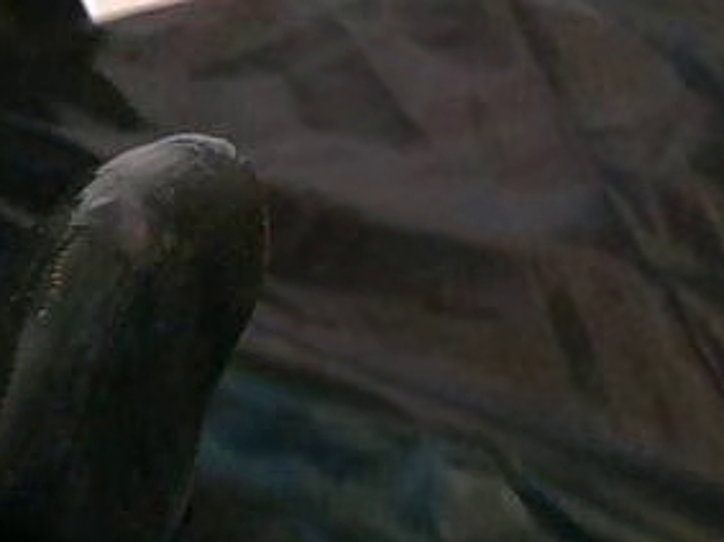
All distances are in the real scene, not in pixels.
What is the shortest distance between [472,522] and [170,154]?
0.546 feet

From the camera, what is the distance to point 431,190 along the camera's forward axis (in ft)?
1.012

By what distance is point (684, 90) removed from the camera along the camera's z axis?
31.5 cm

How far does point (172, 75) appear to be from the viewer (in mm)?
400

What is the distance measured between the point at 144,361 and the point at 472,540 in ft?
0.577

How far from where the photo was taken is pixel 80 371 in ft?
0.217

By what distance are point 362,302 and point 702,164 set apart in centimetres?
10.7

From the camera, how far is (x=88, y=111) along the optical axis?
1.293 feet

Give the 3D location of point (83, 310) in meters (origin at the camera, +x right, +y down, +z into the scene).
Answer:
(-0.018, 0.002, 0.069)

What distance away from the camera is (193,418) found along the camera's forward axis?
0.088 metres

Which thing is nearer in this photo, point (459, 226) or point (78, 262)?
point (78, 262)

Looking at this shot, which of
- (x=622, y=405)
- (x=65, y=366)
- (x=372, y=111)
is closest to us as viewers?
(x=65, y=366)

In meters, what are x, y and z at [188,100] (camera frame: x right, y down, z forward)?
(-0.063, -0.064, 0.383)

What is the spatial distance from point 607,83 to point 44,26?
0.243 meters

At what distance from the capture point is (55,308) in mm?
68

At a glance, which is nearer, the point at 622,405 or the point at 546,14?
the point at 622,405

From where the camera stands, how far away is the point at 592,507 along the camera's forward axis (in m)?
0.236

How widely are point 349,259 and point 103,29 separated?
0.652 ft

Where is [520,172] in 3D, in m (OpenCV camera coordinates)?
(0.047, -0.030, 0.303)

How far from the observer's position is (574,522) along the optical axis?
23.5 centimetres

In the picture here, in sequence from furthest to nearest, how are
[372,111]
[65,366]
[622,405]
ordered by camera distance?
[372,111]
[622,405]
[65,366]

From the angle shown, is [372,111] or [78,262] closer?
[78,262]

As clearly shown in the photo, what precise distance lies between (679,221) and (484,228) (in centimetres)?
5.5
